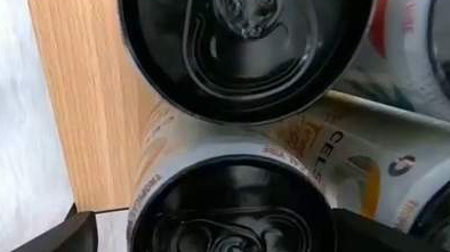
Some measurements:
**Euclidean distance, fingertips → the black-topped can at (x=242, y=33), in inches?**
Around 2.2 inches.

